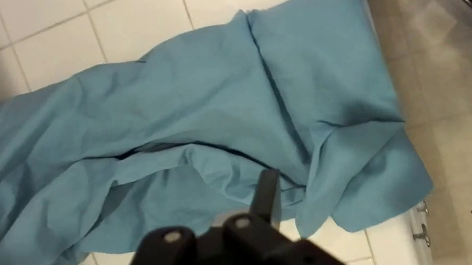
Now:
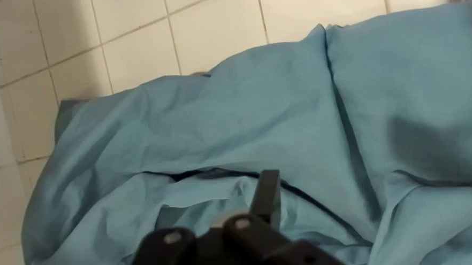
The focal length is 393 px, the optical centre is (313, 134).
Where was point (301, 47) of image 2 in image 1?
[229, 28]
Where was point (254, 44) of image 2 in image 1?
[181, 31]
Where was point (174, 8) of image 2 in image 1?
[94, 3]
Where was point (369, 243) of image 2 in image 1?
[304, 185]
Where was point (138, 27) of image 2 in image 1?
[54, 24]
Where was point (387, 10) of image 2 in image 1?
out of view
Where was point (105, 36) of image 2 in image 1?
[14, 35]
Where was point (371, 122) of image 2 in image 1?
[294, 84]
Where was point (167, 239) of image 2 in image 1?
on the gripper
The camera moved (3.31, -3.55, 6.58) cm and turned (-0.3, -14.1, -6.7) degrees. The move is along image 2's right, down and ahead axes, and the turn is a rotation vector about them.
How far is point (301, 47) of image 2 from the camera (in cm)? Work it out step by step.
In image 1: (229, 28)
Lens distortion: small
With the camera's turn undone = (229, 28) rotated by (0.3, 14.1, 6.7) degrees = (339, 24)
Parallax in x = 339 - 301 = 38 px
Pixels from centre = 339 - 313 = 26 px
Depth = (focal length × move right - pixels from centre × move ahead) / parallax = (393 × 3.31 - 26 × 6.58) / 38 = (1300.83 - 171.08) / 38 = 1129.75 / 38 = 29.7 cm
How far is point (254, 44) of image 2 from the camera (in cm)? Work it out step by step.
In image 1: (181, 31)
Lens distortion: small
With the camera's turn undone = (181, 31) rotated by (0.3, 14.1, 6.7) degrees = (294, 25)
Parallax in x = 294 - 254 = 40 px
Pixels from centre = 294 - 313 = -19 px
Depth = (focal length × move right - pixels from centre × move ahead) / parallax = (393 × 3.31 - (-19) × 6.58) / 40 = (1300.83 - (-125.02)) / 40 = 1425.85 / 40 = 35.6 cm
